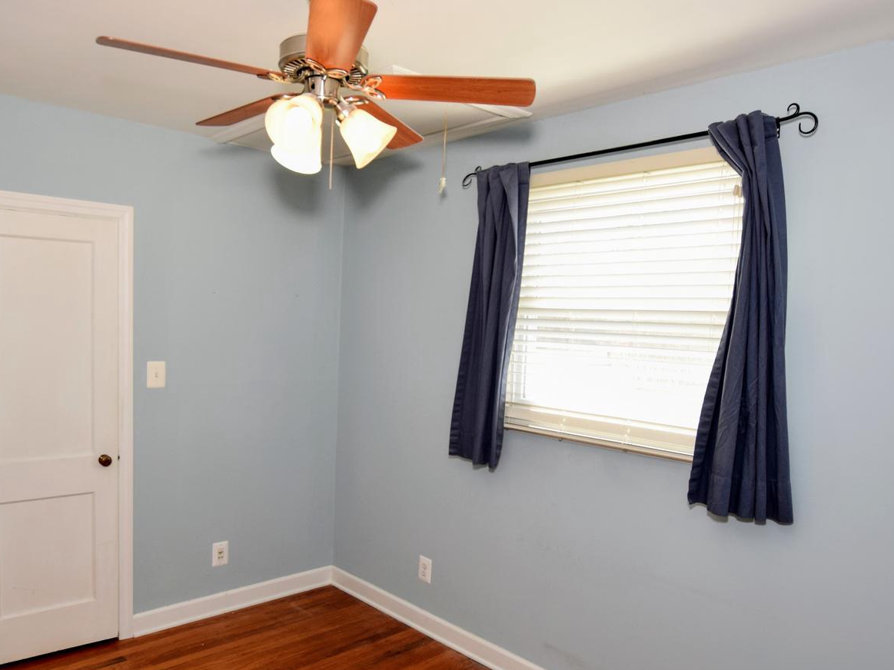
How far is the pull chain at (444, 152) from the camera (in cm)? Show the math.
Opposite edges: (446, 119), (440, 196)
Real span ≈ 32.7 cm
Span in pixels = √((446 − 440)² + (196 − 119)²) = 77 px
Focal length ≈ 790 px
Depth = focal length × real span ÷ span in pixels = 790 × 32.7 ÷ 77 = 335.5 cm
